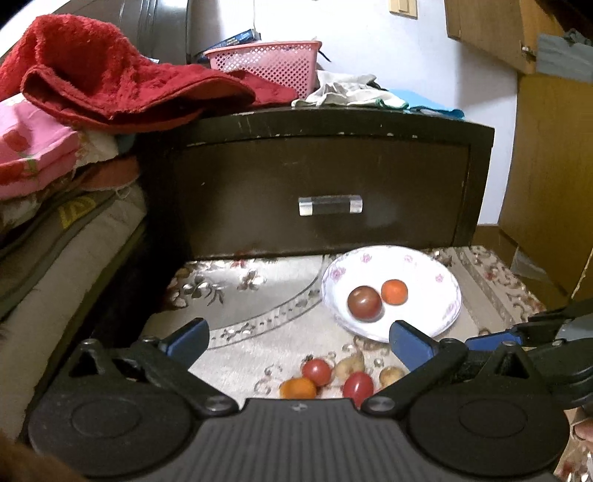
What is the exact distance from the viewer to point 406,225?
42.1 centimetres

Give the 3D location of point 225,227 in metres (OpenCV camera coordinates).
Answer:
(-0.113, -0.045, 0.414)

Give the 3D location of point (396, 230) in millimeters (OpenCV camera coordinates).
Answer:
(158, -43, 426)

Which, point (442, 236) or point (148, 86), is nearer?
point (148, 86)

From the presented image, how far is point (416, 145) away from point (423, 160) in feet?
0.085

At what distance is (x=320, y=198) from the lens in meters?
0.388

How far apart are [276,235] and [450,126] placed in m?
0.315

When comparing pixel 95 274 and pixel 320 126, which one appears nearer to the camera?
pixel 95 274

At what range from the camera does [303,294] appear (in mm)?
378

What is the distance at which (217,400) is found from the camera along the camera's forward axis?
0.201ft

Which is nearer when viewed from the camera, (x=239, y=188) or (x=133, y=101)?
(x=133, y=101)

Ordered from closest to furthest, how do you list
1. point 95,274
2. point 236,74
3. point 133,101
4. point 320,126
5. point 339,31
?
1. point 133,101
2. point 95,274
3. point 320,126
4. point 236,74
5. point 339,31

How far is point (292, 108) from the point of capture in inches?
12.90

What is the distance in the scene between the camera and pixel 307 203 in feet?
1.243

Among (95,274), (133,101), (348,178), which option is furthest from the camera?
(348,178)

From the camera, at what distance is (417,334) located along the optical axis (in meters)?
0.112

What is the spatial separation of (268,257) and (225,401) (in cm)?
38.8

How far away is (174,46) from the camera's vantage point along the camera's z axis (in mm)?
430

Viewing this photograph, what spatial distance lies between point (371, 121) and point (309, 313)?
0.266 meters

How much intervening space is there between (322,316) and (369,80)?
0.447 metres

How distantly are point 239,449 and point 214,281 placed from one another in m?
0.377

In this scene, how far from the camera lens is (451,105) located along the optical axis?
0.651 metres

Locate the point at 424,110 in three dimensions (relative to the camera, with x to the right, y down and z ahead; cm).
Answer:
(24.2, -28.2, 43.6)
